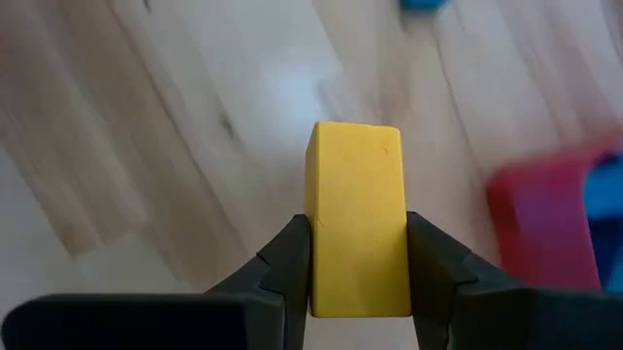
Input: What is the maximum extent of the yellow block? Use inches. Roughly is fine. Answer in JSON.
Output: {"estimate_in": 2}
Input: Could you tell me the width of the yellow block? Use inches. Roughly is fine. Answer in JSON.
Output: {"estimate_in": 1}
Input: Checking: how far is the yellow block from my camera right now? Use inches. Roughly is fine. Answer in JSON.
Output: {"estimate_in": 4}
